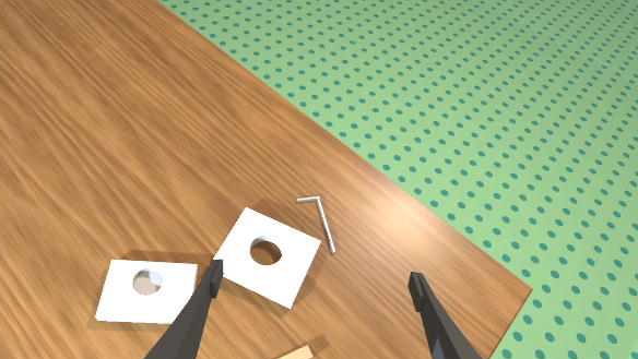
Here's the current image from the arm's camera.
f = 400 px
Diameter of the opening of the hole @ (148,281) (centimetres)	2.3
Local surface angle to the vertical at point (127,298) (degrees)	90
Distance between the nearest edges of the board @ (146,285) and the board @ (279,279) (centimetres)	1.0
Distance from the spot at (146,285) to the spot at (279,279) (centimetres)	10.4
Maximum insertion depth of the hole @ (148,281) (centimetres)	0.7
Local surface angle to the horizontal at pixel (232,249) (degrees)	0
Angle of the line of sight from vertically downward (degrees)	38
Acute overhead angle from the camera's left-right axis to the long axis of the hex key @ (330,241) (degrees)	75
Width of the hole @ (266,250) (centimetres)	2.8
